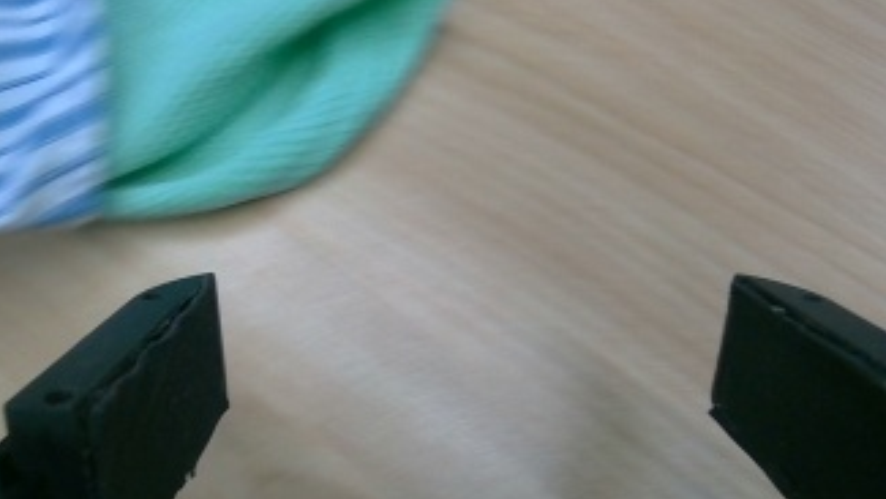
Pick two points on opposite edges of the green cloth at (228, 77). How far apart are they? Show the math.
Real span ≈ 7.2 cm
Edge pixels: (113, 77), (407, 77)
Span in pixels = 407 - 113 = 294 px
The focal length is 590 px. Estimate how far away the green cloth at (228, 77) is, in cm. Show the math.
Distance = focal length × real span / span in pixels = 590 × 7.2 / 294 = 14.4 cm
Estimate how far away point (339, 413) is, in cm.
11.8
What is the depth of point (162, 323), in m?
0.076
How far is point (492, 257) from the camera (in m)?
0.133
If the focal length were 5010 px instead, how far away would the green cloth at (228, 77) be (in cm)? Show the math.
Distance = focal length × real span / span in pixels = 5010 × 7.2 / 294 = 122.7 cm
